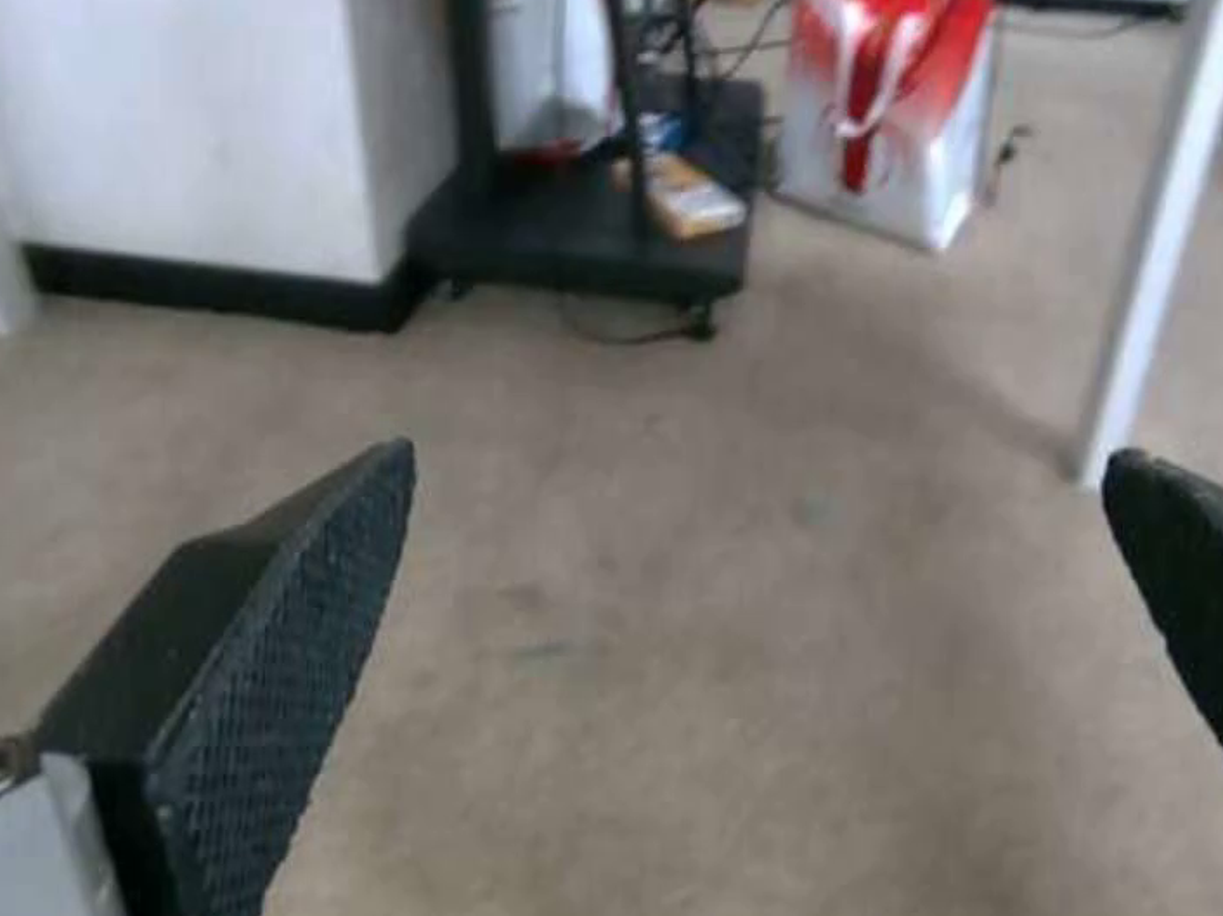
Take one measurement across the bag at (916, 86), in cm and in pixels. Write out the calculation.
True span ≈ 29.4 cm
Edge pixels: (787, 75), (989, 93)
Span in pixels = √((989 − 787)² + (93 − 75)²) = 203 px
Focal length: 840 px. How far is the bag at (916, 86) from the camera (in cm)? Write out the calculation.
Depth = focal length × true span / span in pixels = 840 × 29.4 / 203 = 121.7 cm
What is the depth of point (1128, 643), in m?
0.684
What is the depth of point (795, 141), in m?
1.298
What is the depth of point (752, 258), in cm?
119.4
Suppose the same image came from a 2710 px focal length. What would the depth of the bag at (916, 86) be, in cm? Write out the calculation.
Depth = focal length × true span / span in pixels = 2710 × 29.4 / 203 = 392.5 cm
